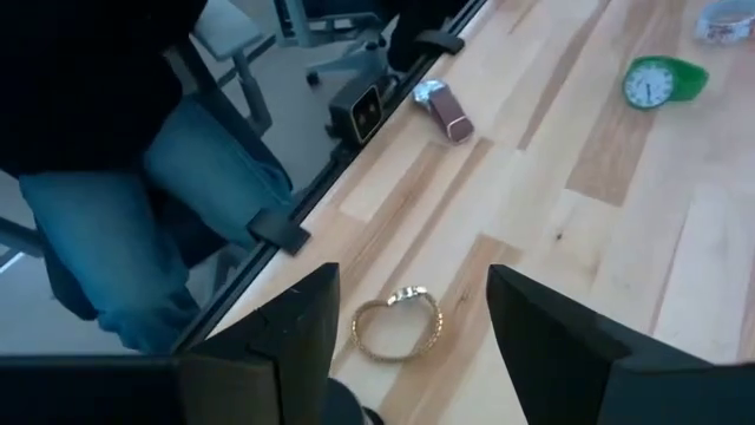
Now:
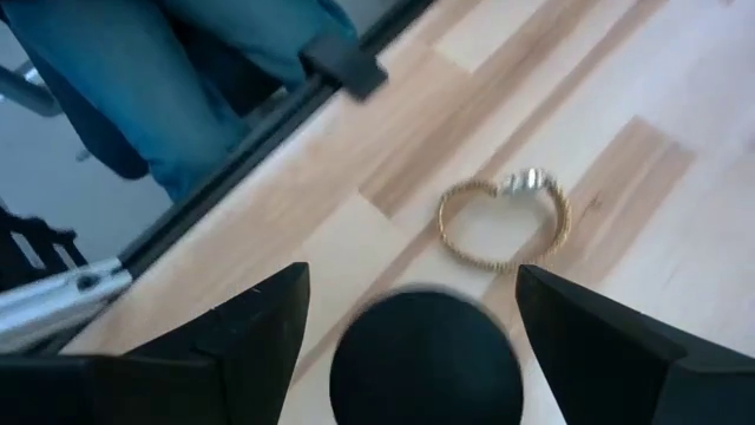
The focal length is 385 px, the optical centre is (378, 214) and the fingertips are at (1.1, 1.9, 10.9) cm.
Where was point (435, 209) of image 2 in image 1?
[350, 326]
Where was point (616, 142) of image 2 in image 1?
[470, 252]
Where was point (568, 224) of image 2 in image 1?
[440, 319]
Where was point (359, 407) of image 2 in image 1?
out of view
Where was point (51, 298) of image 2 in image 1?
out of view
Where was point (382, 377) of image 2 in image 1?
out of view
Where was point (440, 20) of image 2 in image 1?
[342, 191]
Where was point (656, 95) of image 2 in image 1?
[490, 215]
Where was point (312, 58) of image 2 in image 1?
[257, 232]
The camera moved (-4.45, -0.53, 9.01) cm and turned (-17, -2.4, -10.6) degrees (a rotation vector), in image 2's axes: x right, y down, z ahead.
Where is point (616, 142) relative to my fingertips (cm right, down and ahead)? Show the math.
Match in image 1: (470, 252)
Lens distortion: small
Without the rotation = (470, 252) rotated by (17, 2.4, 10.6) degrees = (490, 155)
Shift in x = 490 - 616 = -126 px
Pixels from centre = 490 - 378 = 112 px
Depth = (focal length · move right - pixels from centre · move ahead) / shift = (385 · (-4.45) - 112 · 9.01) / (-126) = (-1713.25 - 1009.12) / (-126) = -2722.37 / (-126) = 21.6 cm
Right of the camera ≈ 13.5 cm
Down from the camera ≈ -4.1 cm
Offset = (right, down, depth) - fingertips = (13.5, -4.1, 21.6) - (1.1, 1.9, 10.9) = (12.4, -6.0, 10.7) cm
Would closing now pinch that exact spot? no
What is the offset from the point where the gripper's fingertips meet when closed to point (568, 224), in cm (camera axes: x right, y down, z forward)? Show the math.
Match in image 1: (440, 319)
Lens distortion: small
Without the rotation = (440, 319) rotated by (17, 2.4, 10.6) degrees = (445, 214)
Shift in x = 445 - 568 = -123 px
Pixels from centre = 445 - 378 = 67 px
Depth = (focal length · move right - pixels from centre · move ahead) / shift = (385 · (-4.45) - 67 · 9.01) / (-123) = (-1713.25 - 603.67) / (-123) = -2316.92 / (-123) = 18.8 cm
Right of the camera = (x - centre x) · depth / focal length = (568 - 378) · 18.8 / 385 = 9.3 cm
Down from the camera = (y - centre y) · depth / focal length = (224 - 214) · 18.8 / 385 = 0.5 cm
Offset = (right, down, depth) - fingertips = (9.3, 0.5, 18.8) - (1.1, 1.9, 10.9) = (8.2, -1.4, 7.9) cm
Would closing now pinch that exact spot? no
